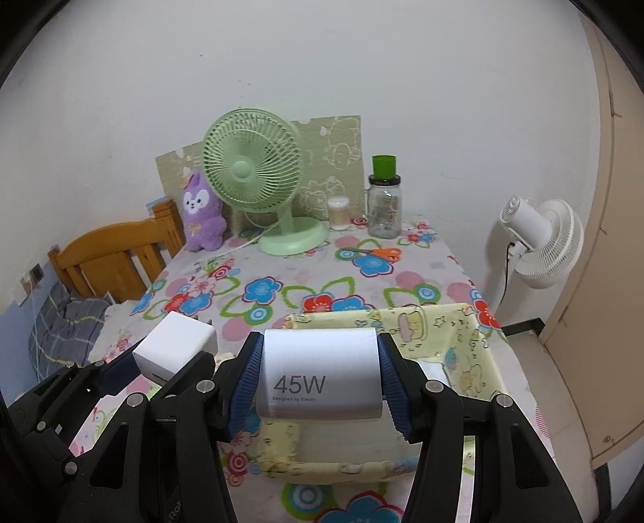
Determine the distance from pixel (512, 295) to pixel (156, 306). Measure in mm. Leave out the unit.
1320
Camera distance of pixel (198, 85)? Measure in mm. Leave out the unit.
456
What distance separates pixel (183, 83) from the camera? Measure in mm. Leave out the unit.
444
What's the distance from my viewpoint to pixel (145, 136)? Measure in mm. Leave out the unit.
520
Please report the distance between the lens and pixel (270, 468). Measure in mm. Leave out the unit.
127
